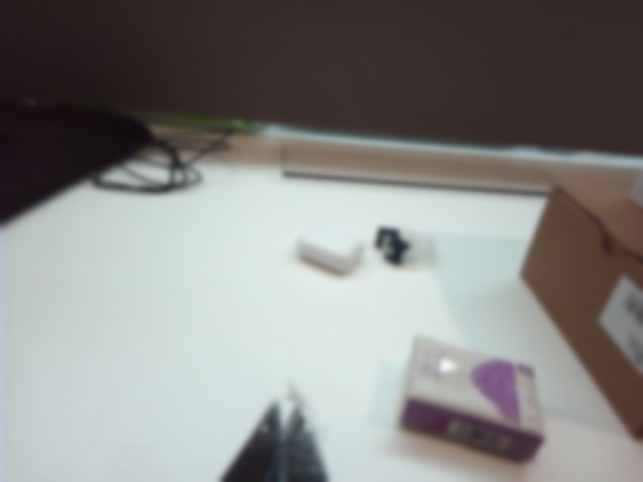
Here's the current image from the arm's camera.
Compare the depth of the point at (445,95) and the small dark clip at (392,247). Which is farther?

The point at (445,95)

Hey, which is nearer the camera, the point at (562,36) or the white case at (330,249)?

The white case at (330,249)

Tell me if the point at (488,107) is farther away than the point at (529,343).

Yes

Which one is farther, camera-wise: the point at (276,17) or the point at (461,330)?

The point at (276,17)

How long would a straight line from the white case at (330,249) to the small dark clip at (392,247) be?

0.06 metres

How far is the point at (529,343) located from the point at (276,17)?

0.49 metres

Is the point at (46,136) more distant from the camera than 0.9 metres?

No

